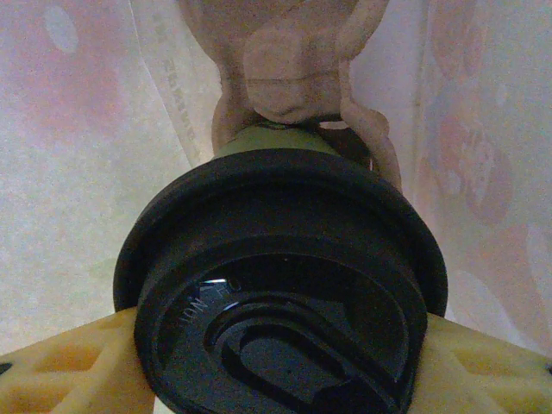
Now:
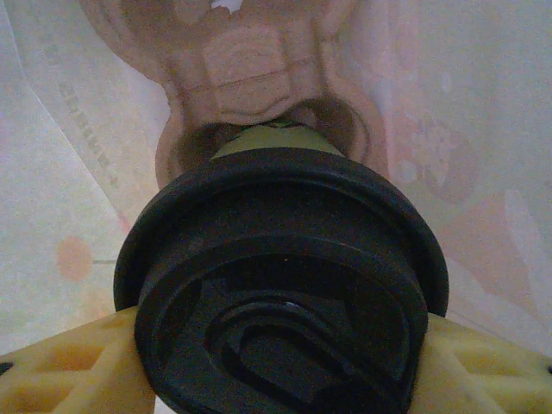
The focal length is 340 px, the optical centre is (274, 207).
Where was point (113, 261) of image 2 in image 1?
hidden
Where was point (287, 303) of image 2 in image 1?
moved
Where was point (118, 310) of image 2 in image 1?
on the gripper
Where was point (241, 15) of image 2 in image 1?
moved
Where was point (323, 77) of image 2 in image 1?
moved
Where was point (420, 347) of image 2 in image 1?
on the gripper
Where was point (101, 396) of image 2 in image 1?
on the gripper
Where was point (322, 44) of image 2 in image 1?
moved
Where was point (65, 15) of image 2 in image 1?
out of view
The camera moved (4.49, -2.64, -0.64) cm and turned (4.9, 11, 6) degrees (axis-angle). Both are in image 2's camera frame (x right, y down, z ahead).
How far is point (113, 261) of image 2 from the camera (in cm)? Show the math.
Match in image 1: hidden, so can't triangulate
Depth: about 22.0 cm
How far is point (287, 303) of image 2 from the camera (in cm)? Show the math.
Match in image 1: it moved, so can't triangulate
Depth: about 7.1 cm
